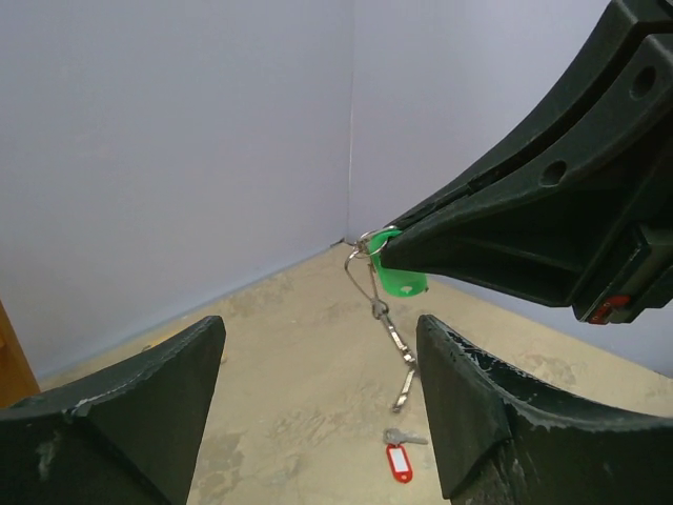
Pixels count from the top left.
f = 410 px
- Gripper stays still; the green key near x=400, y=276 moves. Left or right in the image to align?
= left
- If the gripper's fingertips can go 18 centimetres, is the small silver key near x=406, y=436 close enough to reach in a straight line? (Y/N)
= N
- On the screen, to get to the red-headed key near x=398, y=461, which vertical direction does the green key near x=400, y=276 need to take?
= down
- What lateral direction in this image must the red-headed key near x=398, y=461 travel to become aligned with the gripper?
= left
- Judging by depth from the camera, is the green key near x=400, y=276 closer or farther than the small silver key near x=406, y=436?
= closer
